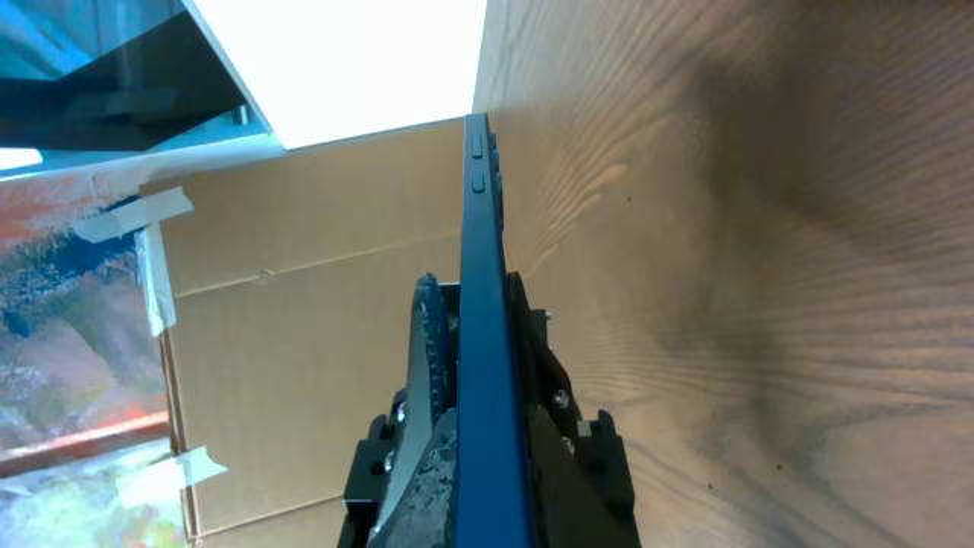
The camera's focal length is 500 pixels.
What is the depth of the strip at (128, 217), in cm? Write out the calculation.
Real span ≈ 17.8 cm
Endpoints: (77, 235), (186, 198)
Apparent span = √((186 - 77)² + (235 - 198)²) = 115 px
Distance = focal length · real span / apparent span = 500 · 17.8 / 115 = 77.4 cm
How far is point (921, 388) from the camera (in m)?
0.188
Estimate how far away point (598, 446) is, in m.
0.185
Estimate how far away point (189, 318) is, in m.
0.785
